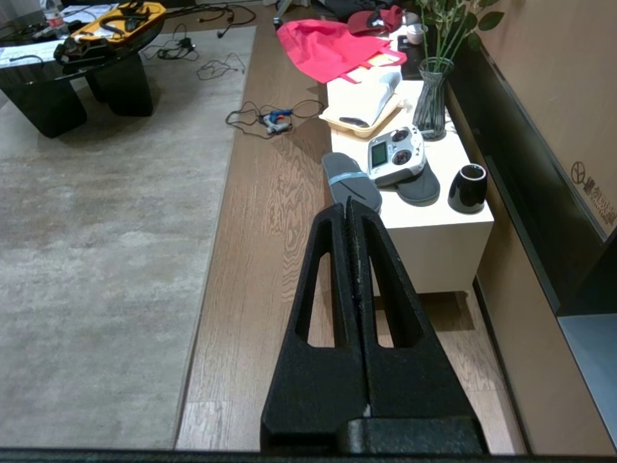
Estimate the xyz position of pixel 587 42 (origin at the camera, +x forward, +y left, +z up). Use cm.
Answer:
(75.1, -51.5, 35.0)

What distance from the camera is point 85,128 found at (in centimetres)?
215.7

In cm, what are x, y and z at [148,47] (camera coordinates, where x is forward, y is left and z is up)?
(275.7, 107.5, 123.2)

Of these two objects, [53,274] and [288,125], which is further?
[288,125]

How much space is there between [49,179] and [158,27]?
2.875 feet

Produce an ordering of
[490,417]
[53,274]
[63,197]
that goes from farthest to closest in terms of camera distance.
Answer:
[63,197]
[53,274]
[490,417]

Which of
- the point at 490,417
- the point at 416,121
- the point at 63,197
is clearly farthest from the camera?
the point at 63,197

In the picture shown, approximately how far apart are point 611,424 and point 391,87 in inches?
41.11

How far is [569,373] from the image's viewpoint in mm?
796

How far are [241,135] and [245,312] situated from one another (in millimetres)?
994

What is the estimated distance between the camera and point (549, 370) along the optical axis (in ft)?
2.89

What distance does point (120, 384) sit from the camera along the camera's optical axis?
1206 millimetres

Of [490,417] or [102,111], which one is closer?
[490,417]

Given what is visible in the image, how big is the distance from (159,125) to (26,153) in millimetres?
659

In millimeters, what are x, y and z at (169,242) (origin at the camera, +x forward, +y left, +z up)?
(1574, 532, -37)

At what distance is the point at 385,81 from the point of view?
1.33 meters

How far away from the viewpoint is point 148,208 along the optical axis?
1713 millimetres

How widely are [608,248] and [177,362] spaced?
112.2 centimetres

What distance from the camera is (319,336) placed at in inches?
49.31

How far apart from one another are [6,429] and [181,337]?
0.52 m

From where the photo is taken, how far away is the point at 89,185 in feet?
6.04

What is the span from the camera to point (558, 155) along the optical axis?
87.0cm

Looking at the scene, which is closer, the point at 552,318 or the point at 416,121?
the point at 552,318
